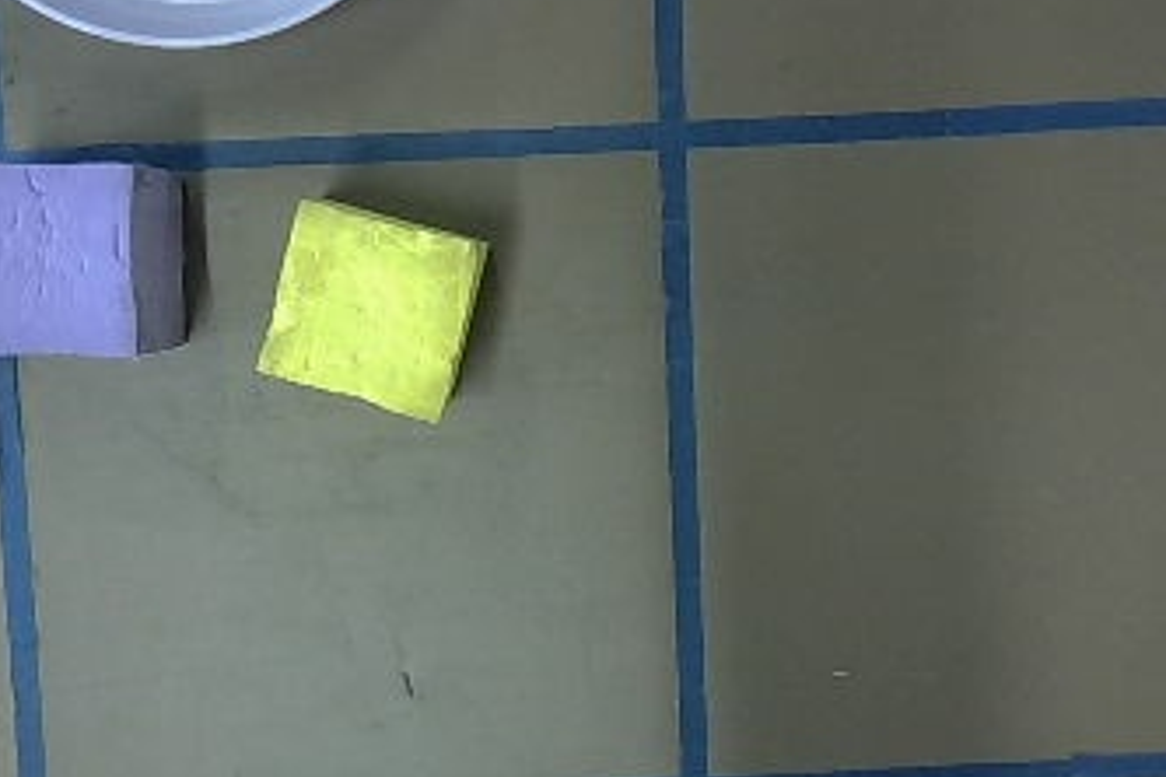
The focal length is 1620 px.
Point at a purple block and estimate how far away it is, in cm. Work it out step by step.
Pixel: (68, 246)
Opposite edges: (71, 166), (71, 351)
Span in the image = 351 - 166 = 185 px
Real span ≈ 5.9 cm
Distance = focal length × real span / span in the image = 1620 × 5.9 / 185 = 51.7 cm
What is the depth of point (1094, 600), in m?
0.588
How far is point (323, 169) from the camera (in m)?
0.576
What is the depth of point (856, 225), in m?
0.578
